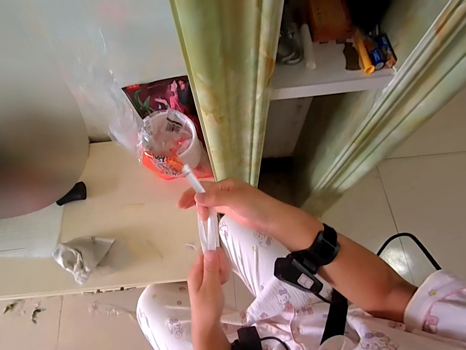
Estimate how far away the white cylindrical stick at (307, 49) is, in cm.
31.9
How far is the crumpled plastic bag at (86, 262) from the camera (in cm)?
54.1
